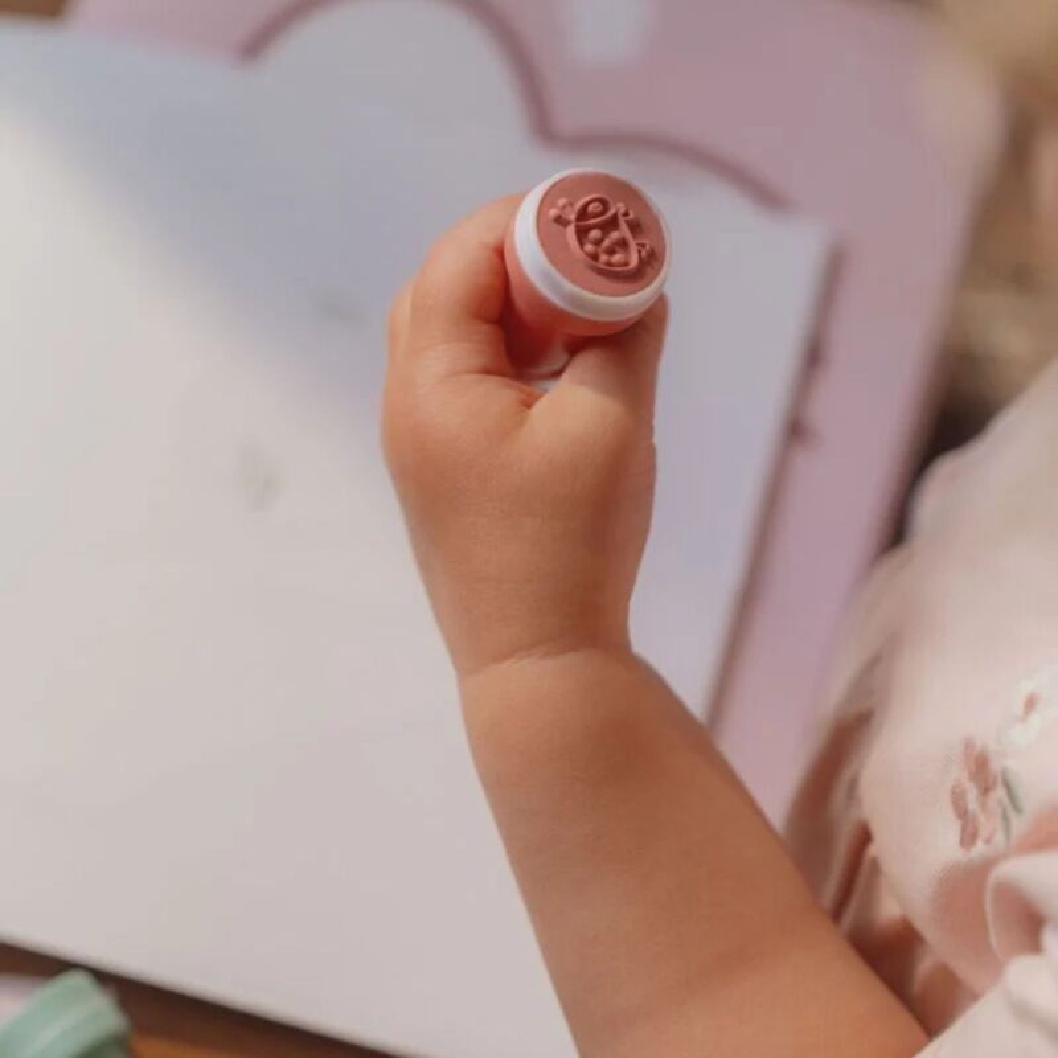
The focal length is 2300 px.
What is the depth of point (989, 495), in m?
0.428
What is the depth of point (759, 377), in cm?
48.6
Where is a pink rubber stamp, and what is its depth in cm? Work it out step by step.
Pixel: (583, 257)
Edge pixels: (529, 343), (631, 184)
Span in pixels = √((631 - 529)² + (343 - 184)²) = 189 px
Physical span ≈ 2.9 cm
Distance from the camera = focal length × physical span / span in pixels = 2300 × 2.9 / 189 = 35.3 cm
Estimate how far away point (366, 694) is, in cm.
46.0
